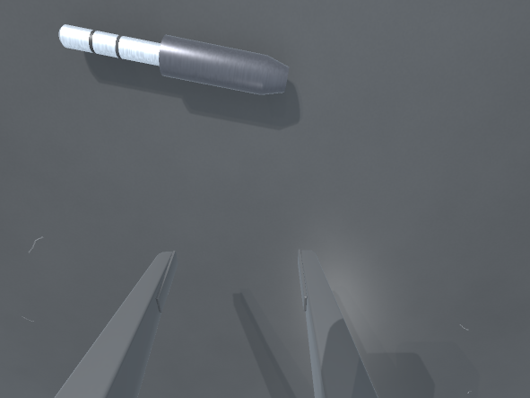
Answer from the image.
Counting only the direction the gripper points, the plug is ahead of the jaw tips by 0.020 metres.
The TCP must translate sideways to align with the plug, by 0.013 metres left.
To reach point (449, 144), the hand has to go right.
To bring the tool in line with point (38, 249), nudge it left.
